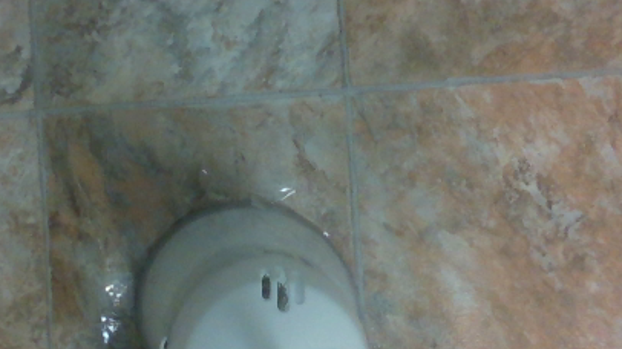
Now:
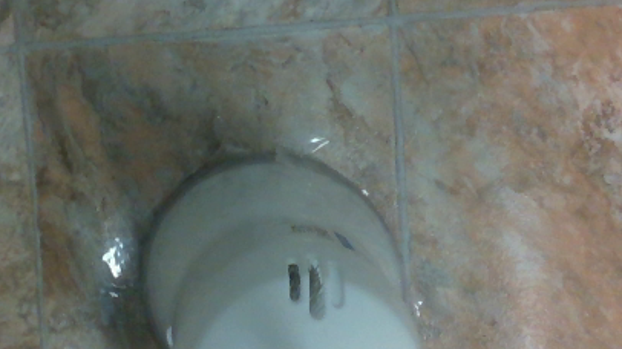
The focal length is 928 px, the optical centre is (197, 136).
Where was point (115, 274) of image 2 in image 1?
[115, 304]
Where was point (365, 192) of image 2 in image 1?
[326, 233]
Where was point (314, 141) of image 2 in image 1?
[283, 190]
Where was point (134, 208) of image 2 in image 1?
[131, 247]
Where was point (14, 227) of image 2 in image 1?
[29, 263]
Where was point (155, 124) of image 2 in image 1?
[150, 176]
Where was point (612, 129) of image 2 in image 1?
[527, 182]
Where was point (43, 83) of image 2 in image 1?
[57, 141]
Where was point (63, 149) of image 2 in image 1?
[73, 196]
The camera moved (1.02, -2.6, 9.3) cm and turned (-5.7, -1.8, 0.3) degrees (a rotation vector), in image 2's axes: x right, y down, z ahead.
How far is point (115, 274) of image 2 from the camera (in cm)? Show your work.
Match in image 1: (115, 304)
Lens distortion: small
Corrected for the turn = (115, 304) rotated by (5.7, 1.8, -0.3) degrees = (146, 210)
Disparity in y = 210 - 274 = -64 px
Pixels from centre = 210 - 136 = 74 px
Depth = (focal length * move down - pixels from centre * move ahead) / disparity = (928 * (-2.6) - 74 * 9.3) / (-64) = (-2412.8 - 688.2) / (-64) = -3101 / (-64) = 48.5 cm
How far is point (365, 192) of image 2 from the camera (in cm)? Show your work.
Match in image 1: (326, 233)
Lens distortion: small
Corrected for the turn = (326, 233) rotated by (5.7, 1.8, -0.3) degrees = (355, 140)
Disparity in y = 140 - 192 = -52 px
Pixels from centre = 140 - 136 = 4 px
Depth = (focal length * move down - pixels from centre * move ahead) / disparity = (928 * (-2.6) - 4 * 9.3) / (-52) = (-2412.8 - 37.2) / (-52) = -2450 / (-52) = 47.1 cm
